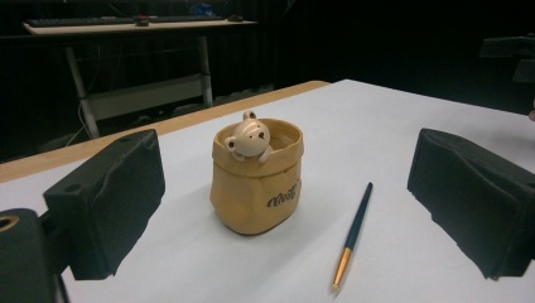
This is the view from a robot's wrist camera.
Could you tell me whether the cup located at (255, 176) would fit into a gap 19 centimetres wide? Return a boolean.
True
